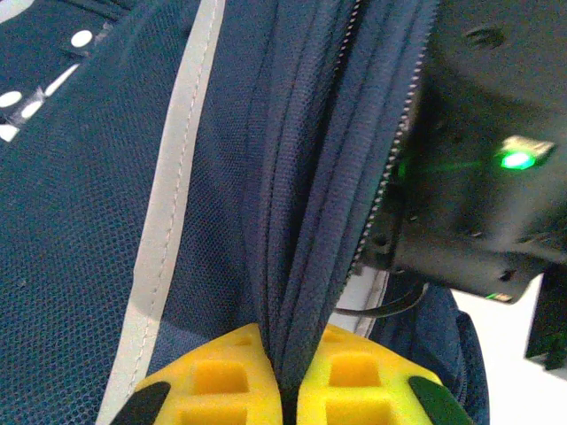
larger camera distance the green light at column 516, row 159 or pixel column 183, row 291 = pixel column 183, row 291
true distance pixel column 304, row 224 to the green light at column 516, row 159 = 1.7 inches
range to pixel column 454, row 243 = 4.2 inches
